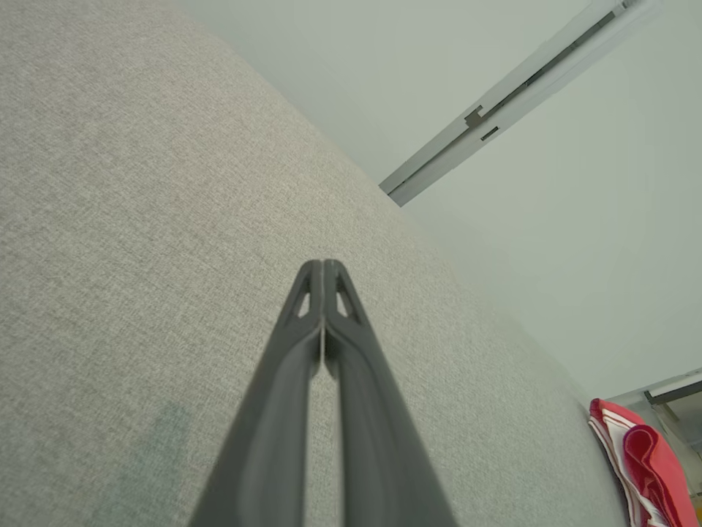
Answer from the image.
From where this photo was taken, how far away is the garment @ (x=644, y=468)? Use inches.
18.4 inches
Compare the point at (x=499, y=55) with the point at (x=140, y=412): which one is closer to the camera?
the point at (x=140, y=412)
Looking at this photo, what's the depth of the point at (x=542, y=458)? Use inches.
13.9 inches
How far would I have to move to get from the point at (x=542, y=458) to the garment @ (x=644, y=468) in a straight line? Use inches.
8.9 inches
